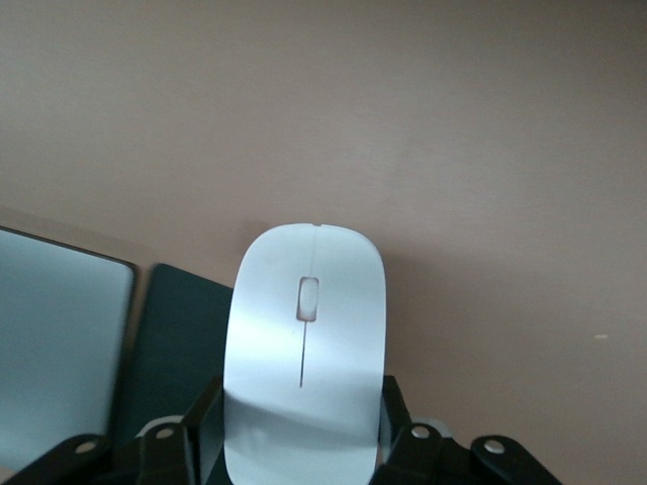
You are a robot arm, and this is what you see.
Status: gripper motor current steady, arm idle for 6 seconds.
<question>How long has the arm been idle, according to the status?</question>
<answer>The arm has been idle for 6 seconds.</answer>
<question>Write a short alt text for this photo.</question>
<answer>A pale computer mouse sits between black gripper fingers, with flat dark-edged objects to its left.</answer>
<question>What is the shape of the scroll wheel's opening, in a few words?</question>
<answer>A narrow rounded rectangle</answer>
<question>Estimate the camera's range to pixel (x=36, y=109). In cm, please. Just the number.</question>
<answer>33.0</answer>
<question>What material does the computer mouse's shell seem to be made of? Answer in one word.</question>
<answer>Plastic</answer>
